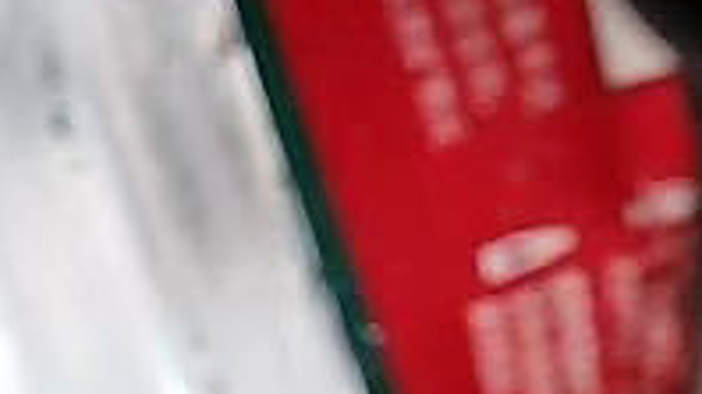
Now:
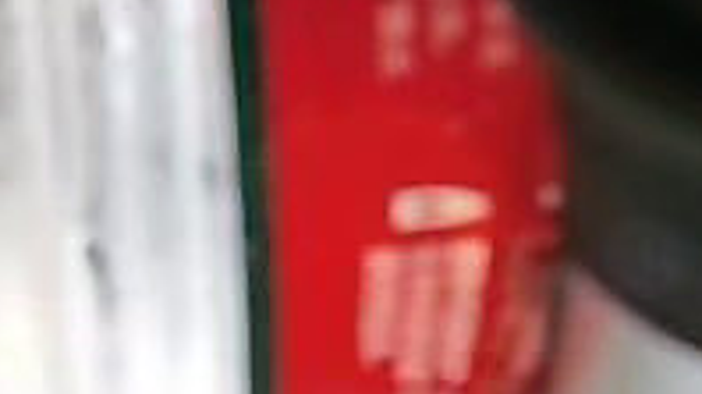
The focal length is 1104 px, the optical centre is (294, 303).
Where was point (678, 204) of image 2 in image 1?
on the gripper
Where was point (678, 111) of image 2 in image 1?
on the gripper
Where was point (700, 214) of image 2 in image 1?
on the gripper
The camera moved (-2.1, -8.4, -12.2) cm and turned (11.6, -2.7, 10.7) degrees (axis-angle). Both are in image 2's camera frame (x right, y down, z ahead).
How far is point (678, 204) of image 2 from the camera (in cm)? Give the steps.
Same point in image 1: it moves with the camera, so can't triangulate
Depth ≈ 7.0 cm
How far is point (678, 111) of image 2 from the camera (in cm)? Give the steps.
Same point in image 1: it moves with the camera, so can't triangulate
Depth ≈ 6.4 cm
